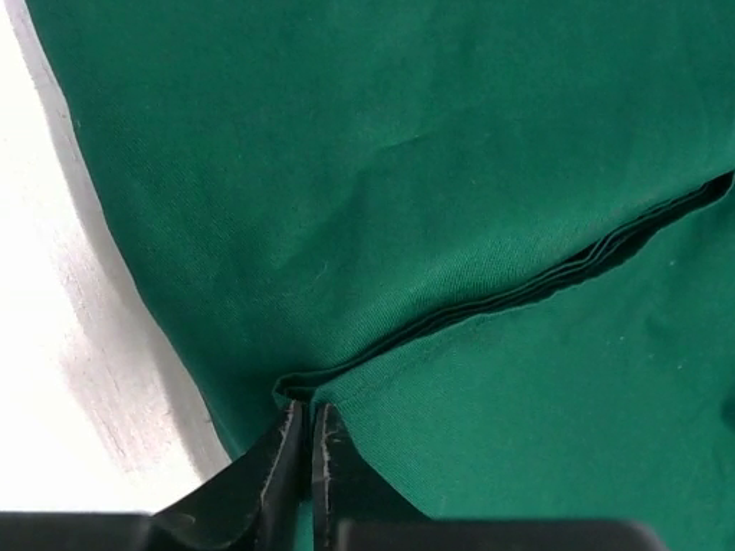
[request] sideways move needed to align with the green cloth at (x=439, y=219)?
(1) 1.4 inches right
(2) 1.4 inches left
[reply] 1
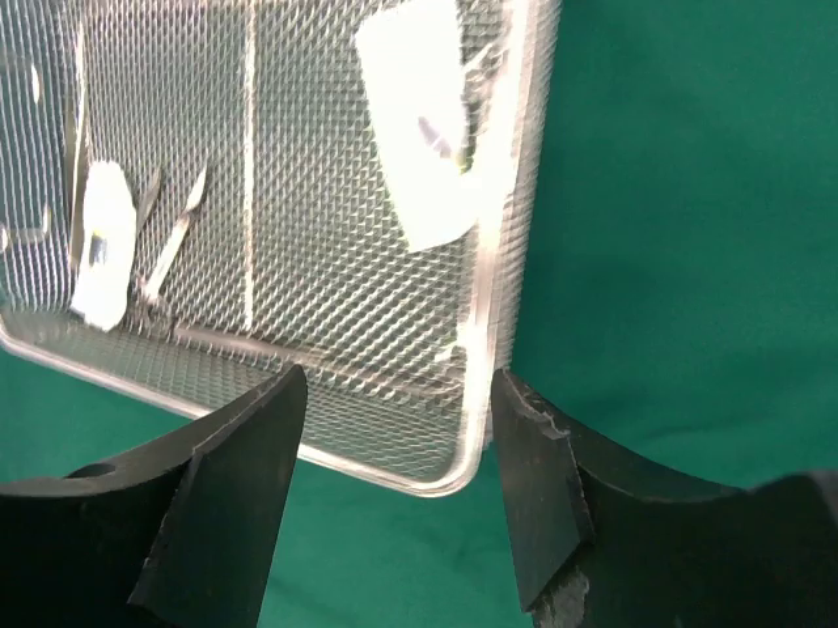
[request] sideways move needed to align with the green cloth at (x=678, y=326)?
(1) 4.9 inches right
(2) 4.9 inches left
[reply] 1
